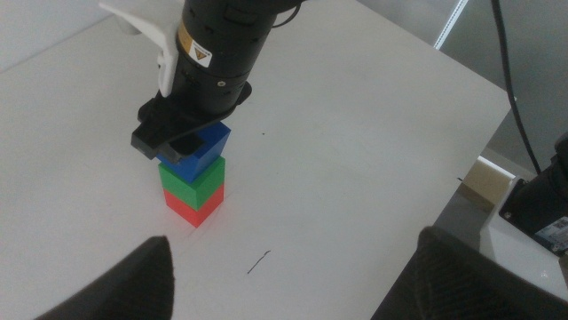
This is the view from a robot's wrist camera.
Need depth of the spot at pixel x=20, y=180 from the camera. (Unit: centimeters) No need to be exact. Answer in JSON. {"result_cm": 52}
Is the spot at pixel x=308, y=41 nearer to the camera than the spot at pixel x=58, y=108, or the other way round? Answer in JSON. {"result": "spot at pixel x=58, y=108"}
I'd like the distance from the camera to the spot at pixel x=505, y=96. (Unit: centimeters) No need to be exact. Answer in JSON. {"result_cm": 67}
How far into the scene is the spot at pixel x=464, y=307, counting from the camera in centimeters? No need to be exact. Answer in JSON. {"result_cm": 9}
What's the distance between the spot at pixel x=20, y=180 and the spot at pixel x=204, y=260 in centimeters? No need to be exact. Answer in JSON. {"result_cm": 26}
